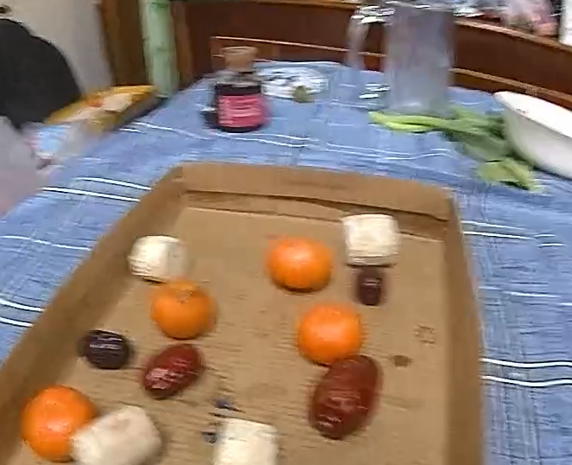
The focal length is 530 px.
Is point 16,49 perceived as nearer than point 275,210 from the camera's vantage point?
No

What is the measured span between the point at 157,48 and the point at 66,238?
4.523 feet

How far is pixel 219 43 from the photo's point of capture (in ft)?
4.380

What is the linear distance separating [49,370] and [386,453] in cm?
16.8

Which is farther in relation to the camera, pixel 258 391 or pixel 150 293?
pixel 150 293

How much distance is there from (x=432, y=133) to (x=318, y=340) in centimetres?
38.7

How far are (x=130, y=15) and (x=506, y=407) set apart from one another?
1587 millimetres

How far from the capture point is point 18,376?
0.714ft

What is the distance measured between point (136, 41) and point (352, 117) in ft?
3.880

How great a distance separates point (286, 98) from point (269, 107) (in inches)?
1.75

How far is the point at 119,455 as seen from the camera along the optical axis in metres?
0.186

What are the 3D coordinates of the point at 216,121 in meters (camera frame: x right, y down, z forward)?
(-0.071, -0.122, 0.566)

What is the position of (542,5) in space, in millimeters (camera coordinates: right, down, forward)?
(544, -514, 970)

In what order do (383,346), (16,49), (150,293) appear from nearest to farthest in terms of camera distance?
1. (383,346)
2. (150,293)
3. (16,49)

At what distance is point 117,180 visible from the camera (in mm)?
428

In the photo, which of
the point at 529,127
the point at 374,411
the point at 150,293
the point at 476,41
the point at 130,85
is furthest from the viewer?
the point at 130,85

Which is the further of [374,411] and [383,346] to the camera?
[383,346]

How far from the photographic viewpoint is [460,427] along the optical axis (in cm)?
21.2

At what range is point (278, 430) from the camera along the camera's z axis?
22.3cm

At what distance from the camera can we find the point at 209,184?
39.6 centimetres

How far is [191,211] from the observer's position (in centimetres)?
40.4

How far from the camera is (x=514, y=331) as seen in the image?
0.295 m

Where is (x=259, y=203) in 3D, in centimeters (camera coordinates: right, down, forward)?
(-1.9, -2.2, 39.7)
